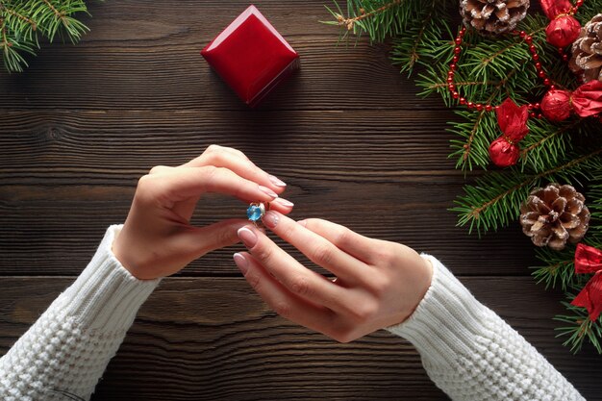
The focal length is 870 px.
At what distance from the camera does the red gift box at [251, 56] appear (cm)? Answer: 76 cm
At what distance from the camera does the pine cone at [555, 216] appear (cm)? Answer: 73 cm
At what distance from the camera does the sweater cuff at [444, 318] appear (cm)? Answer: 70 cm
At what distance from the camera does the red foil wrapped ball at [563, 31] appear (cm)? Answer: 72 cm
